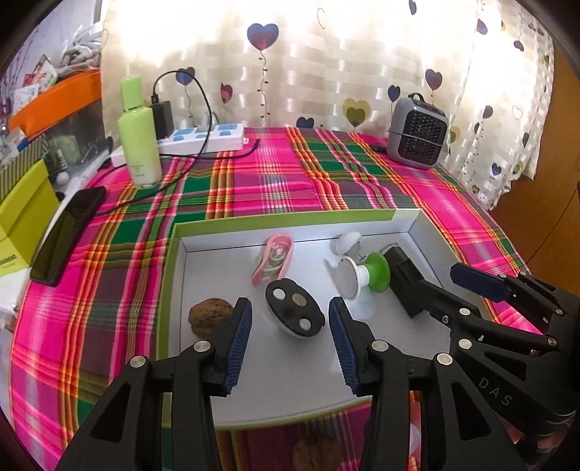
10 cm: is the small white knob near (x=347, y=242) farther than that from the camera?
A. Yes
B. No
A
20 cm: is the white-and-green spool near (x=364, y=275) farther than that from the camera?
A. Yes
B. No
B
6 cm: is the white tray near (x=275, y=380) farther than that from the camera?
A. No
B. Yes
B
10 cm: is the pink clip-shaped holder near (x=273, y=258) farther than that from the camera?
A. Yes
B. No
A
6 cm: is the spot at (x=351, y=342) farther than that from the camera?
A. Yes
B. No
A
